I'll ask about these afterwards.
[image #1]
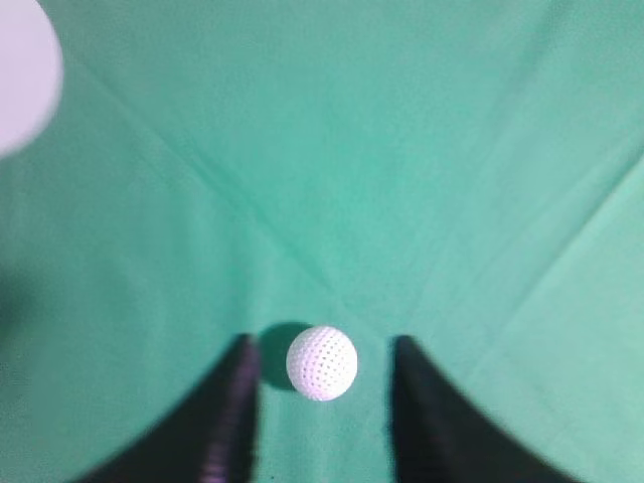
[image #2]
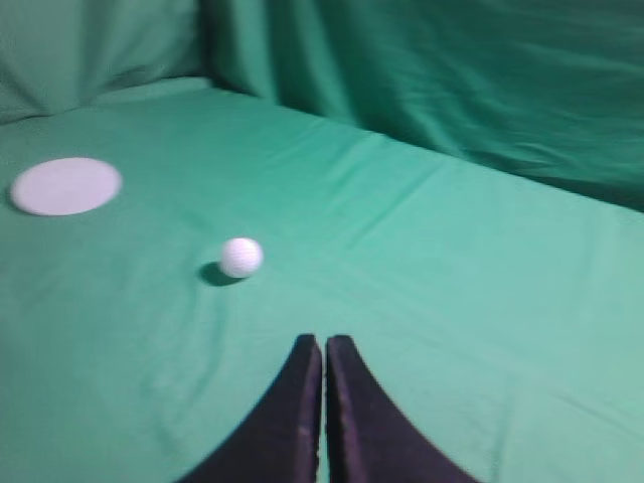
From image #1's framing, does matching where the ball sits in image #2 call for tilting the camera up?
no

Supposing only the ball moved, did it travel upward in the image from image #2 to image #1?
no

